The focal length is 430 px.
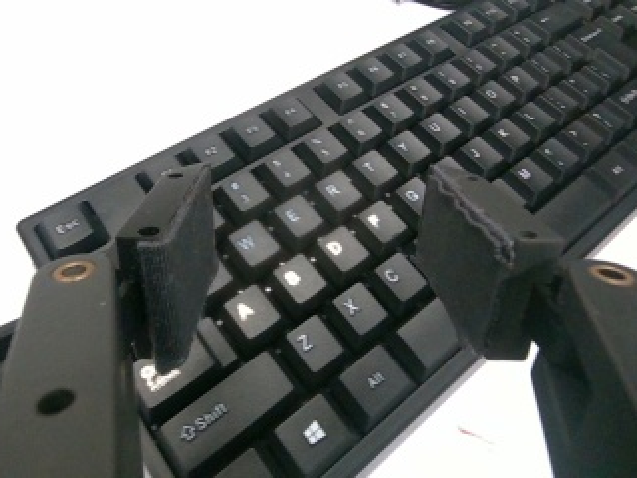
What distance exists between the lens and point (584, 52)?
0.224 m

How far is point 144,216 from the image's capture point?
83 mm

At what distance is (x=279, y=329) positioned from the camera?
0.438 ft

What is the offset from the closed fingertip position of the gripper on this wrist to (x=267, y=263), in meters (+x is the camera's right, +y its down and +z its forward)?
(-0.014, 0.013, 0.035)

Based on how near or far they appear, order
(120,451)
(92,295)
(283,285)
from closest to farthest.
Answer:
(120,451), (92,295), (283,285)

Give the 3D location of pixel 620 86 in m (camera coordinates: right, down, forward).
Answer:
(0.146, -0.074, 0.219)

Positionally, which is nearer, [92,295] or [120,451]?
[120,451]

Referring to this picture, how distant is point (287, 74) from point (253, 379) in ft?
0.510

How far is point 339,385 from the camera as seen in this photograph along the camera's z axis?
5.02 inches

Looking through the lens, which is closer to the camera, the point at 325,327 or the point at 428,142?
the point at 325,327

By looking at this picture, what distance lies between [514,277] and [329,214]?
84 millimetres

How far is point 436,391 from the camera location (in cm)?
13.5

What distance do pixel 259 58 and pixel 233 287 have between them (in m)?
0.137

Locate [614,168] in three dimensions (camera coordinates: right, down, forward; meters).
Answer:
(0.122, -0.029, 0.187)

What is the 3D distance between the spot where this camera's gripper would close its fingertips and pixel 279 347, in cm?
4.6

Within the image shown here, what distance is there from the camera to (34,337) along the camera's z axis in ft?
0.193

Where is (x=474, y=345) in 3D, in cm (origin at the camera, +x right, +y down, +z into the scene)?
(3.1, 2.1, 8.9)

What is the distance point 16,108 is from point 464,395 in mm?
216

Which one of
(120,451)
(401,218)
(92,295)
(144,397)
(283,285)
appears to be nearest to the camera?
(120,451)

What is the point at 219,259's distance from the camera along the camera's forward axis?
0.141 metres

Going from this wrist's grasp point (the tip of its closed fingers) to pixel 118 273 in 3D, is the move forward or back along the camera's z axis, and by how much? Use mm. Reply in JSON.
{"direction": "back", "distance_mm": 29}

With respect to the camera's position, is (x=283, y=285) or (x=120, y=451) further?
(x=283, y=285)

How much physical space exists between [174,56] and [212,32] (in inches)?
1.10

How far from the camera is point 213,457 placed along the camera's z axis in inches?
4.44

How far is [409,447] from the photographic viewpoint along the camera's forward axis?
0.138 m

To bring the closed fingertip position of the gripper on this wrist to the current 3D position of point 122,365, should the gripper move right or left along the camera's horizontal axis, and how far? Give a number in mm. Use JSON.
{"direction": "left", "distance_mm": 24}

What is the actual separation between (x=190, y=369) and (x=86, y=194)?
74 millimetres
